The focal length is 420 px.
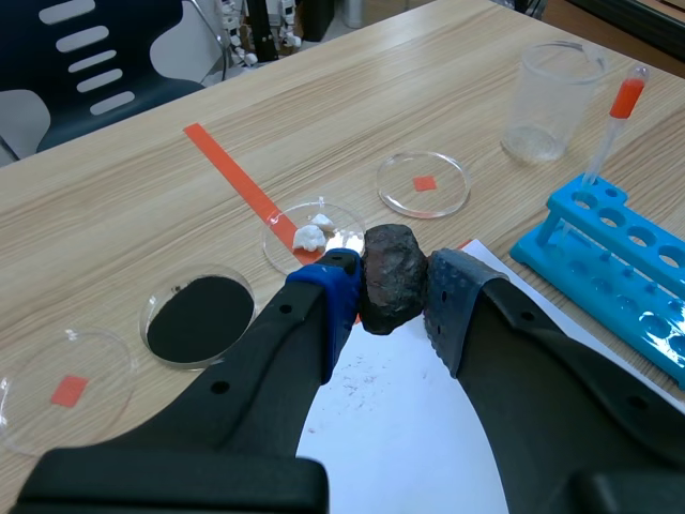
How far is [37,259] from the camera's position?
0.362 m

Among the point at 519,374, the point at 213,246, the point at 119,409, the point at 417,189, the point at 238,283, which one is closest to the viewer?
the point at 519,374

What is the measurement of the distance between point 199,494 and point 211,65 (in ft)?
6.499

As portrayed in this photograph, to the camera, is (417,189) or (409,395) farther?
(417,189)

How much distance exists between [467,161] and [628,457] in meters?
0.399

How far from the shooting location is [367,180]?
16.43 inches

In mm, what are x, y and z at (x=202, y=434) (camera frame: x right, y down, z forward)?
(-23, 27, 67)

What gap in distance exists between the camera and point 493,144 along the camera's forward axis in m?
0.449

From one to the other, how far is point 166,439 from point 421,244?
0.319 m

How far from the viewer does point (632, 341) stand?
29.9 cm

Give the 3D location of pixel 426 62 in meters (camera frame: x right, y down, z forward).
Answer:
(0.106, -0.268, 0.554)

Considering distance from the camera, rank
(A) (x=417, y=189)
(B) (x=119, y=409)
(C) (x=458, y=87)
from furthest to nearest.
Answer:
(C) (x=458, y=87) → (A) (x=417, y=189) → (B) (x=119, y=409)

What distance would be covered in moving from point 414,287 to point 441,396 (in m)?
0.168

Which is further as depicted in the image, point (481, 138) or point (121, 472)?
point (481, 138)

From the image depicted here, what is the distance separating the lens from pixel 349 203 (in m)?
0.398

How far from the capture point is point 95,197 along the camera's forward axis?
16.05 inches

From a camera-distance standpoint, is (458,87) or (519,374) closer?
(519,374)

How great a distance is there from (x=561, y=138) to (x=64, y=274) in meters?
0.467

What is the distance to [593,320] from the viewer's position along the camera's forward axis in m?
0.319

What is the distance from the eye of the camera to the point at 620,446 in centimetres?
6.9

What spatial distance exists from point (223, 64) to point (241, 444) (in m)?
1.946

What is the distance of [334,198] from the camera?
40.2cm

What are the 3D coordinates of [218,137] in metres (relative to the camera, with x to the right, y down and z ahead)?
(-0.140, -0.140, 0.462)
